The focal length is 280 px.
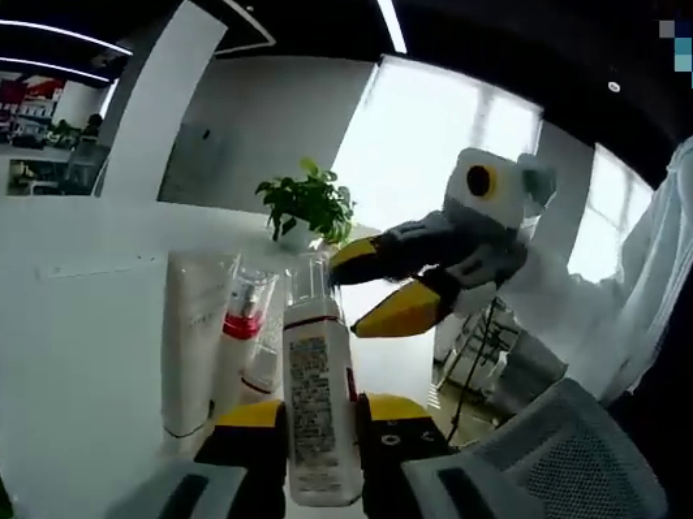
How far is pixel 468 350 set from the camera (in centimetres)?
196.4

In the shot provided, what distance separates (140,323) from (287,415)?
12.61 inches

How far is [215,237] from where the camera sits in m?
0.809

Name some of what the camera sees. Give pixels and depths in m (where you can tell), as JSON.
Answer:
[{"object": "white tube", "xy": [193, 347], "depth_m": 0.141}, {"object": "red band", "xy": [241, 324]}, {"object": "white pump bottle", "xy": [319, 393], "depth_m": 0.098}, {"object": "potted plant", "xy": [306, 203], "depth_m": 0.984}, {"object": "white table", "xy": [57, 307]}]

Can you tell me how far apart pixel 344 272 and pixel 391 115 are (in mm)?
2760

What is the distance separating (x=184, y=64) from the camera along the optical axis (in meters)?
1.972

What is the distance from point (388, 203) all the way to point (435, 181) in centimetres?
50.0

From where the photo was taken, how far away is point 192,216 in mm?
948

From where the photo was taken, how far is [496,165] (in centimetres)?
16.4

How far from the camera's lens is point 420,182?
8.058 feet

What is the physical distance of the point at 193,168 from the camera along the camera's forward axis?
9.841 feet

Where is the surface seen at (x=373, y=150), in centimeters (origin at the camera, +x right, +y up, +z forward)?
(27.4, 107.2, 255.1)

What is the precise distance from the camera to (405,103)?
7.960 ft

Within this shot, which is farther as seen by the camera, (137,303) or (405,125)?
(405,125)

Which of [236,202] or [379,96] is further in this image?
[236,202]

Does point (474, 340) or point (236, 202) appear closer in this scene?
point (474, 340)

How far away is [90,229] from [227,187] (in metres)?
2.675

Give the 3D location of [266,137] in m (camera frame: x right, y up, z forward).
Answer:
(-0.863, 1.369, 2.751)
